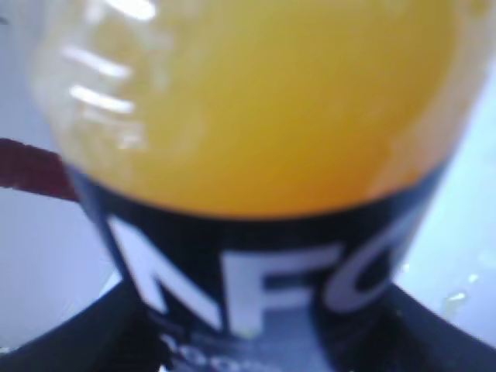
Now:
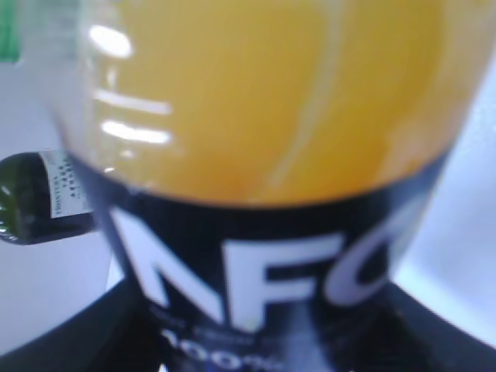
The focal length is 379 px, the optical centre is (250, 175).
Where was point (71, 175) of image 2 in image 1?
hidden
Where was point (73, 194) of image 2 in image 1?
hidden
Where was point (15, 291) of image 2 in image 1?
[4, 276]
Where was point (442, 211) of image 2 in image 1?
[476, 306]
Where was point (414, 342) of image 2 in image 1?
on the gripper
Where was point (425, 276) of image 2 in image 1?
hidden
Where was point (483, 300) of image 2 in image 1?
out of view
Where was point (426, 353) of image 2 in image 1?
on the gripper
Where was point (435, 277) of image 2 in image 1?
hidden
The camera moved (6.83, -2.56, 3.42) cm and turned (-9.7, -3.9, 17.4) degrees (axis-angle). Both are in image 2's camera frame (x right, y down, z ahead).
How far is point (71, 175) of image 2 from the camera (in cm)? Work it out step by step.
Same point in image 1: hidden, so can't triangulate
Depth ≈ 29.7 cm
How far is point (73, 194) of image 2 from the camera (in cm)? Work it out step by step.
Same point in image 1: hidden, so can't triangulate
Depth ≈ 29.2 cm
